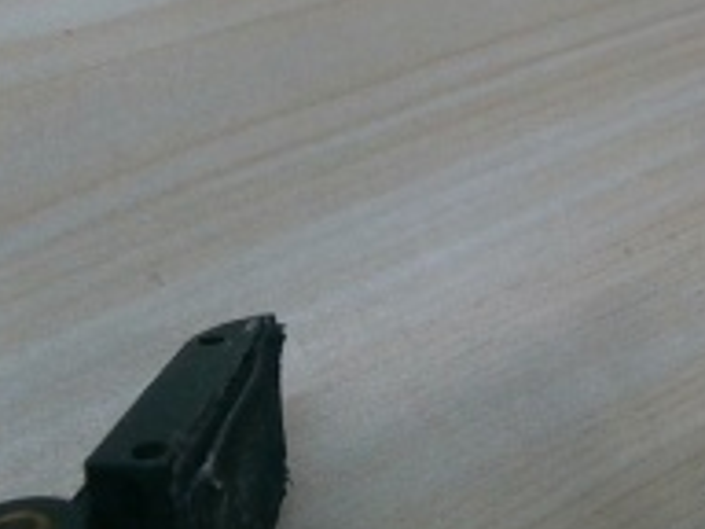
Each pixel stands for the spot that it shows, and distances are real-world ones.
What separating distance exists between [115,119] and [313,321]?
0.047 metres

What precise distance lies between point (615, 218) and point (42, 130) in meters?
0.095

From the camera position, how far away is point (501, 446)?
0.387 ft

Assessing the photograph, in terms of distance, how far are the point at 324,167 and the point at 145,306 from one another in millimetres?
36

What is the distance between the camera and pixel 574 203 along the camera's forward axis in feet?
0.442

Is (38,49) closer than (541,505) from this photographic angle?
No

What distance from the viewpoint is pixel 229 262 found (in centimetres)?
12.7

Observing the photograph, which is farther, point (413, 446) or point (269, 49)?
point (269, 49)

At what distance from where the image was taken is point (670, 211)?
0.135 m

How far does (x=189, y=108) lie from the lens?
137mm

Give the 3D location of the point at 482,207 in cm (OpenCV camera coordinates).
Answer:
(2.2, -0.9, 13.3)

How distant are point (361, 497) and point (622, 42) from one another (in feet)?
0.320

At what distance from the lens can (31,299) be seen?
0.123m

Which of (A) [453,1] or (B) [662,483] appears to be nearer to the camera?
(B) [662,483]

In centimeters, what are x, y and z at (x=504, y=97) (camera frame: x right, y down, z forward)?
(2.8, -3.0, 14.2)

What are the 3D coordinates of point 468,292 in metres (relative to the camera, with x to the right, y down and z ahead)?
(0.019, 0.004, 0.127)

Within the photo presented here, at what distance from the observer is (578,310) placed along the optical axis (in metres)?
0.127

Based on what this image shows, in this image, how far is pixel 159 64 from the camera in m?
0.140

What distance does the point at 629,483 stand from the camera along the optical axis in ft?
0.382
